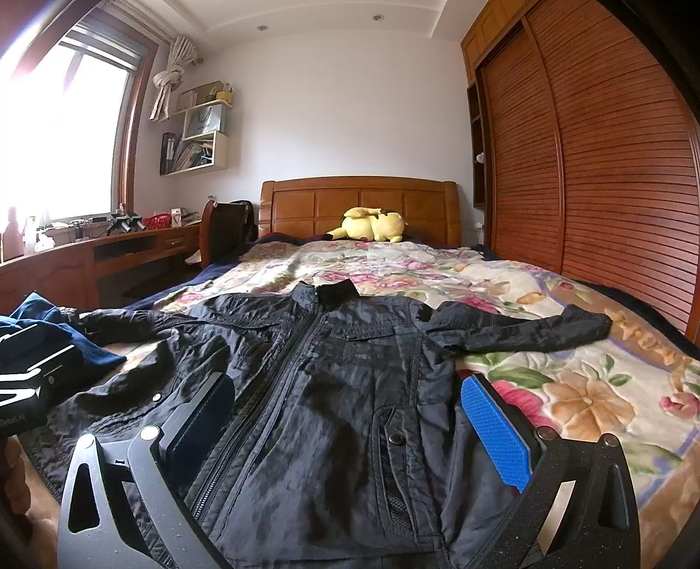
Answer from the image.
Of the spot at pixel (x=272, y=394) and the spot at pixel (x=518, y=189), the camera is farther from the spot at pixel (x=518, y=189).
The spot at pixel (x=326, y=461) has a depth from the camera of 19.2 cm.
The distance from the camera to the spot at pixel (x=330, y=258) is 135.8 cm.
